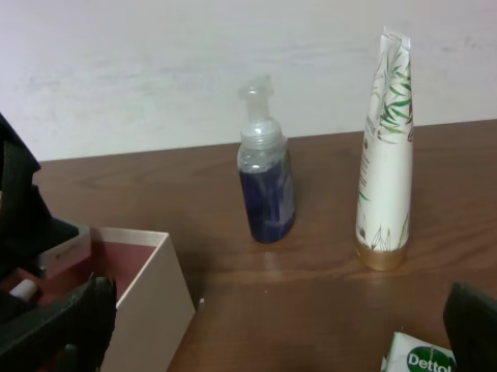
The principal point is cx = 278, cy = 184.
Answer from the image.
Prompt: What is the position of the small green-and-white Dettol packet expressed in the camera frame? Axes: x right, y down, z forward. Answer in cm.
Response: (9.0, 11.1, 21.6)

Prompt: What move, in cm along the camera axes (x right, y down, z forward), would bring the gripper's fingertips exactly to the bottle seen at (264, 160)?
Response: (-1.3, -5.8, 23.2)

